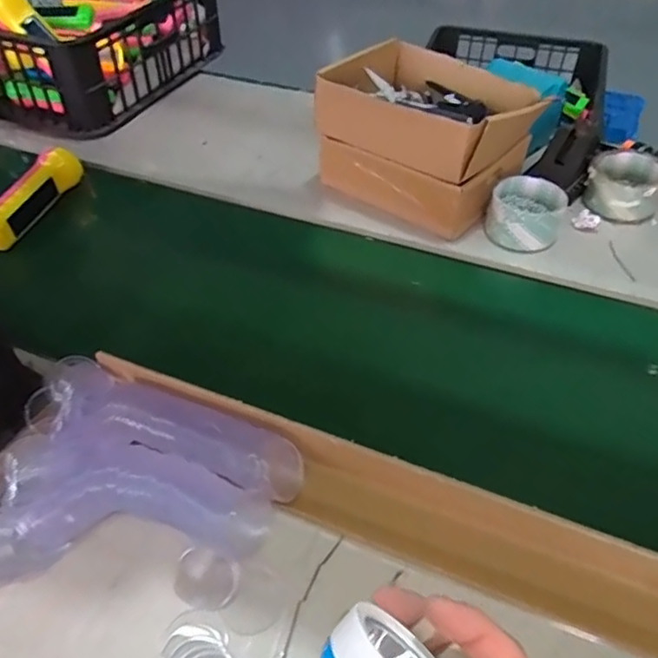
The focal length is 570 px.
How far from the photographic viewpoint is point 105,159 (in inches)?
31.92

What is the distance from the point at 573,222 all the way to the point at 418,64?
0.30 meters

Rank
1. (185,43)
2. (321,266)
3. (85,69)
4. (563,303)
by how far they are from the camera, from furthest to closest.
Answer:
(185,43) → (85,69) → (321,266) → (563,303)

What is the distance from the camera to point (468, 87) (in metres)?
0.77

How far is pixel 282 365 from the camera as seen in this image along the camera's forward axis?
2.271ft

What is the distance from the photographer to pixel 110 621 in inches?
15.48

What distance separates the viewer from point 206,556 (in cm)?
41.1

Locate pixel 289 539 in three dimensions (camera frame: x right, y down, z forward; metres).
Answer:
(-0.030, 0.157, 0.425)

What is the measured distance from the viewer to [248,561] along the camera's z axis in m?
0.41

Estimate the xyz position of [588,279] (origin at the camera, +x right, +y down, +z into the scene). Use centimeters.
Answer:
(29.4, -5.6, 64.4)

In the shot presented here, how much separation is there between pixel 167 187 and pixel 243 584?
543 millimetres

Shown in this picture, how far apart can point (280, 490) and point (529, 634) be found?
19.7 centimetres

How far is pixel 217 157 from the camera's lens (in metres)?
0.81

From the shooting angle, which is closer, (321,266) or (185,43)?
(321,266)

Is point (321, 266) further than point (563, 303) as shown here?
Yes

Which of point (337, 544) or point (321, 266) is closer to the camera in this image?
point (337, 544)

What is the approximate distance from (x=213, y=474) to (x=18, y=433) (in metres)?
0.17

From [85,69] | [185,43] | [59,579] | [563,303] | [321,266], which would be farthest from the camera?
[185,43]

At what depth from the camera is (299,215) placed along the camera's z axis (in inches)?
29.26

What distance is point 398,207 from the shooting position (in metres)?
0.70

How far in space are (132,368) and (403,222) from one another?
388 millimetres

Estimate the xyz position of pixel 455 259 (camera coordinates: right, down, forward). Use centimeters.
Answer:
(15.0, -8.2, 67.5)

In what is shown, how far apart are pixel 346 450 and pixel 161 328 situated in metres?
0.34
